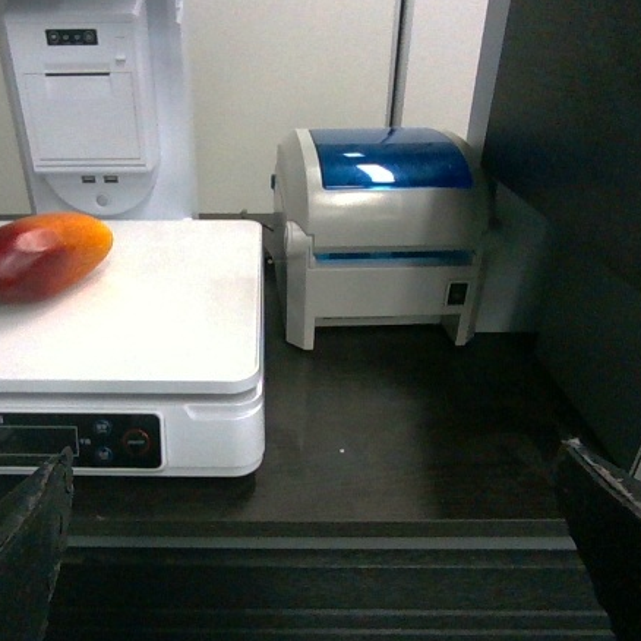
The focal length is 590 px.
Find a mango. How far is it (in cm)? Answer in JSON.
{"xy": [34, 259], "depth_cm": 40.3}
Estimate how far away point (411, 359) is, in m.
0.531
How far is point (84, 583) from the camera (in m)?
0.399
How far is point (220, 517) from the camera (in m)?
0.374
